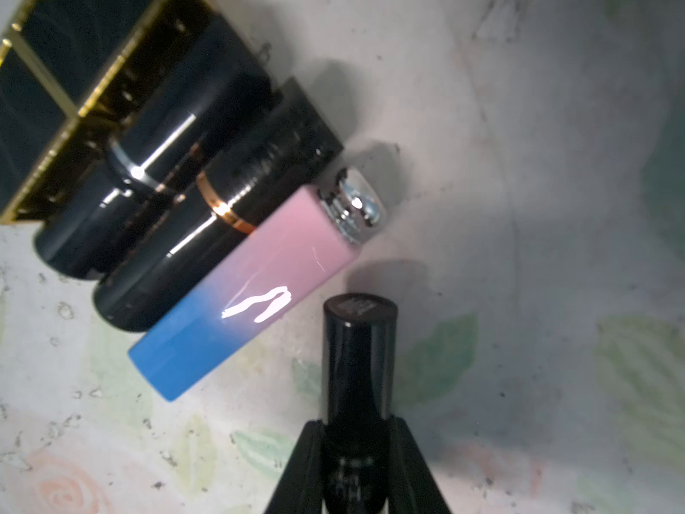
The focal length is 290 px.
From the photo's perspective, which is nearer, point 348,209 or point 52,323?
point 348,209

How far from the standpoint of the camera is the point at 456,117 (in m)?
0.076

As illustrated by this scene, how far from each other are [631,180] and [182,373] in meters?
0.129

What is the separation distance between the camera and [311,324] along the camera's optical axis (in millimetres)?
93

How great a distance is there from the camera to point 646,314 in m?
0.077

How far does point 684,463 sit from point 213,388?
0.151 metres

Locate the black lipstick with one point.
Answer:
(360,347)

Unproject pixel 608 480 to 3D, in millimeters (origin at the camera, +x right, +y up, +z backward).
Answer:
(84, -66, -87)

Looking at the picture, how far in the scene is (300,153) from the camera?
0.221 ft

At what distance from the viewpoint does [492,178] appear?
0.252 feet

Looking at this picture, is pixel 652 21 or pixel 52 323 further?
pixel 52 323

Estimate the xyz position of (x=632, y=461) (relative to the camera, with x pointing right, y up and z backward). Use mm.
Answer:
(89, -59, -85)

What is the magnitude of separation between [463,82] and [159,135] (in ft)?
0.244

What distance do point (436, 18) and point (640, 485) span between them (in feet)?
0.459

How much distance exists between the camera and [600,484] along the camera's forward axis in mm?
88

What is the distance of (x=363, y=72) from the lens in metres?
0.077

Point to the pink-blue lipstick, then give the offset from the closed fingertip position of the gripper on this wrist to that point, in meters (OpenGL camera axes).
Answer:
(244, 294), offset (-0.028, 0.044, 0.019)

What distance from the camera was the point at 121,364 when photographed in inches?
4.24
